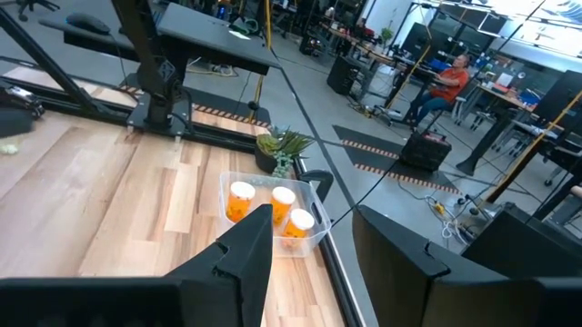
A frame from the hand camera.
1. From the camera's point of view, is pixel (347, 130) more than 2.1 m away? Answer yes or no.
Yes
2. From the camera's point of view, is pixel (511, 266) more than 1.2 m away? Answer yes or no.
Yes
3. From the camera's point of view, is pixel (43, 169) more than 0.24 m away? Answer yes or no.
Yes
